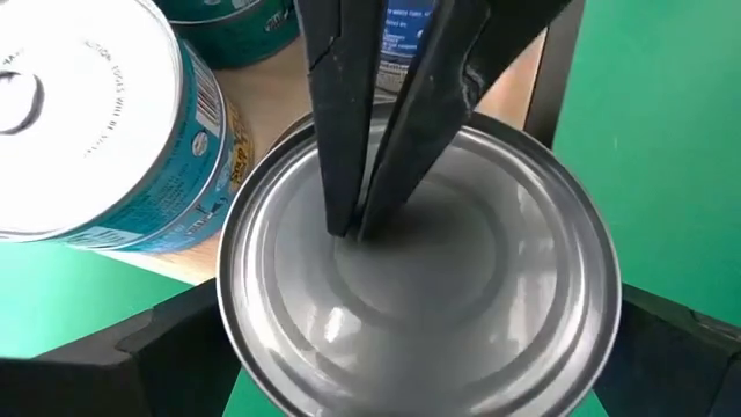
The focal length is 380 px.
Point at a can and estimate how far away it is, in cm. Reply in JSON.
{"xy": [446, 319], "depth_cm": 7.5}
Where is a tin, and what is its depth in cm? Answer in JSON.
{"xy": [111, 160], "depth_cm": 10.5}
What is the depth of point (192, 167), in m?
0.120
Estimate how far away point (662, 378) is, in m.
0.069
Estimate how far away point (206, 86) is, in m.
0.124
